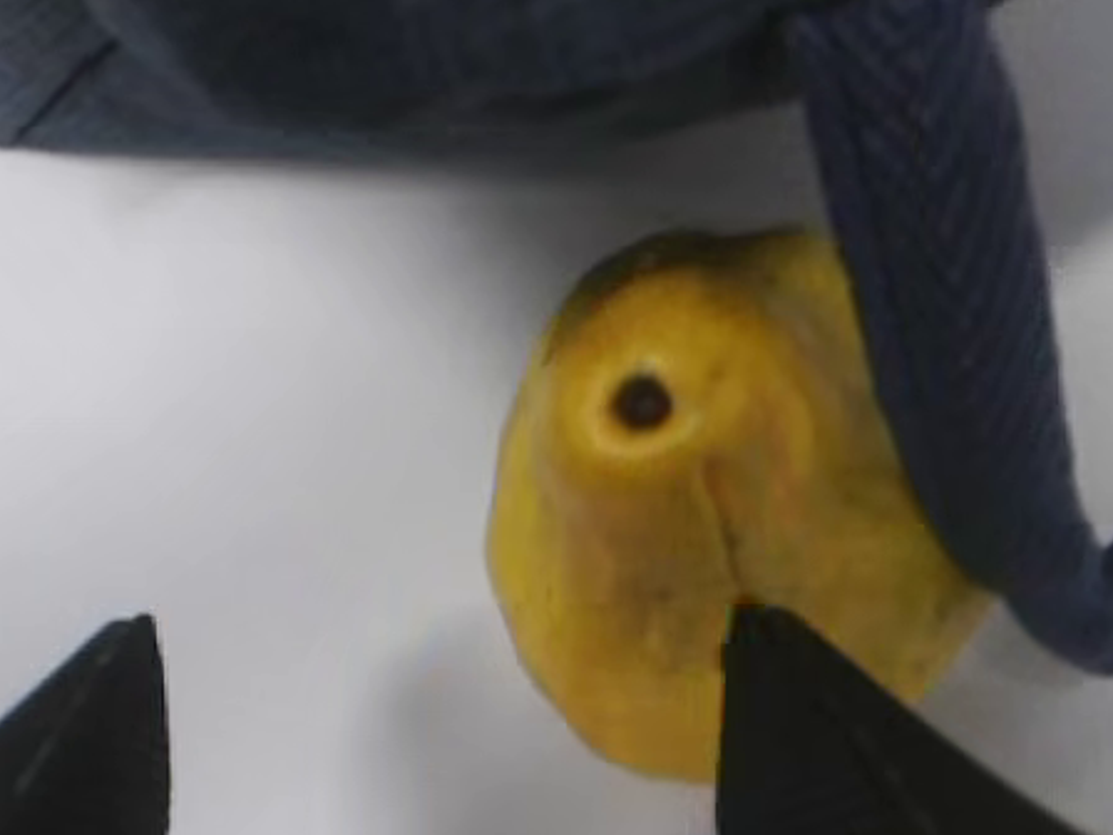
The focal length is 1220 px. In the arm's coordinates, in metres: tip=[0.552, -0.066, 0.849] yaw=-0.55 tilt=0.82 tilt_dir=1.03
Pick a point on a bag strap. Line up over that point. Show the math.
Bag strap: at (913, 118)
Going straight down, the gripper lands at: (439, 793)
Error right in the image ~ 0.040 m
Error up in the image ~ 0.042 m
Image right, in the arm's axes = (cos(yaw), sin(yaw)) = (cos(-0.55), sin(-0.55)) = (0.853, -0.523)
Image up, in the arm's axes = (-sin(yaw), cos(yaw)) = (0.523, 0.853)
Move = error right * image right + error up * image up = 0.040 * (0.853, -0.523) + 0.042 * (0.523, 0.853) = (0.056, 0.015) m
New position = tip + move = (0.552, -0.066) + (0.056, 0.015) = (0.608, -0.051) m
Length of the move = sqrt(0.056**2 + 0.015**2) = 0.058 m
Lined up to begin with (within 0.02 m)? 0.058 >= 0.02, so no
